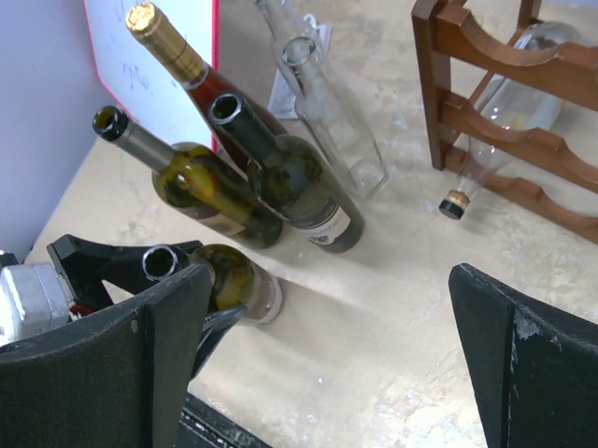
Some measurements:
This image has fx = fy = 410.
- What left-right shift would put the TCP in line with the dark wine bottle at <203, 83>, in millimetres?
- Left by 116 mm
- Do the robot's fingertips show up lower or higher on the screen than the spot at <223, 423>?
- Higher
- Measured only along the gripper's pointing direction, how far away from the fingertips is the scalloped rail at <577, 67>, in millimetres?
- 166 mm
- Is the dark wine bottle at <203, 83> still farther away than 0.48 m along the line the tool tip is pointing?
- No
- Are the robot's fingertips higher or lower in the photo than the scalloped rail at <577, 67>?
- Lower
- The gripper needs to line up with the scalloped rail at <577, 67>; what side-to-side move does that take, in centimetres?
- Right by 16.2 cm
